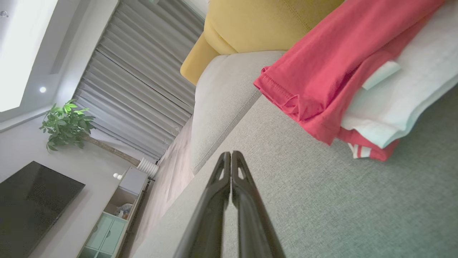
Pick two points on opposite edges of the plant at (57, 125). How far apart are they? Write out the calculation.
Actual size: about 77.9 cm
Edges: (39, 128), (91, 122)
Size in pixels = sqrt((91 - 39)^2 + (128 - 122)^2) = 52 px
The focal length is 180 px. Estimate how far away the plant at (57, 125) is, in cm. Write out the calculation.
Depth = focal length * actual size / size in pixels = 180 * 77.9 / 52 = 269.7 cm
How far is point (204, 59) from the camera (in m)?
2.525
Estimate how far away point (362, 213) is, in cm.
12.5
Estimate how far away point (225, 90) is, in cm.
72.4
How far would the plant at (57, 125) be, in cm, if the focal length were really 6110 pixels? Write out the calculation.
Depth = focal length * actual size / size in pixels = 6110 * 77.9 / 52 = 9153.3 cm
